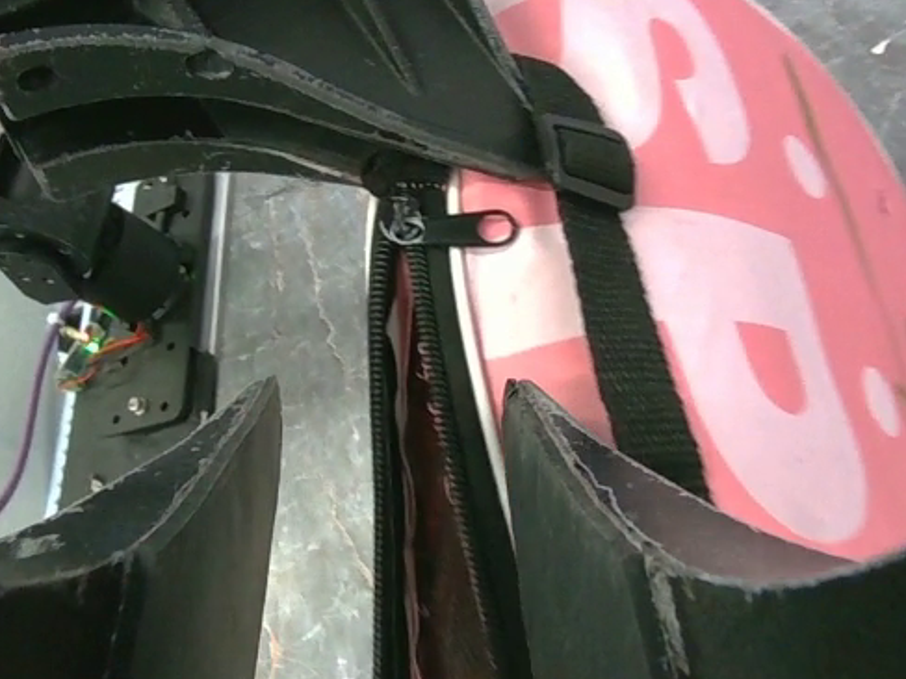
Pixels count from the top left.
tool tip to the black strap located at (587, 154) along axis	5.3 cm
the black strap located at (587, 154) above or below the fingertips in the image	above
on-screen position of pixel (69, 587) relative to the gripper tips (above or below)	below
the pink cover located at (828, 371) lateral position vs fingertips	right: 10.1 cm
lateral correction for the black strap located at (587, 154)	right: 4.2 cm
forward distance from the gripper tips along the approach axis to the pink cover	2.3 cm
